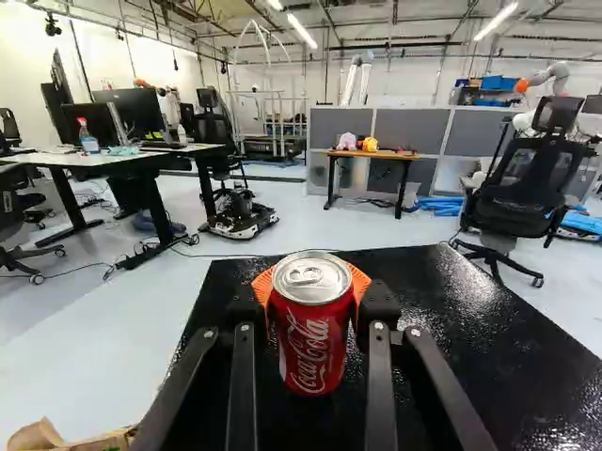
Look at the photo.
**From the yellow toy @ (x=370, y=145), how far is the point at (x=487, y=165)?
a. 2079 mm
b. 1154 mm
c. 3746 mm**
b

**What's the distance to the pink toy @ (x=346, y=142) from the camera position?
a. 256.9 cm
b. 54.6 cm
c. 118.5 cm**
a

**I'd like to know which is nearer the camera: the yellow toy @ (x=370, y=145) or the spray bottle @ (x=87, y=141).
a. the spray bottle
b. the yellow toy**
a

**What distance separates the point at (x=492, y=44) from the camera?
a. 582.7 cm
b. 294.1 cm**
a

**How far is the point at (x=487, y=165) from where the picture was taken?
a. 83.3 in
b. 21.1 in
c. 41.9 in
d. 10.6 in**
a

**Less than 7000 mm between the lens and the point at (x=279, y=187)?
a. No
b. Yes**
b

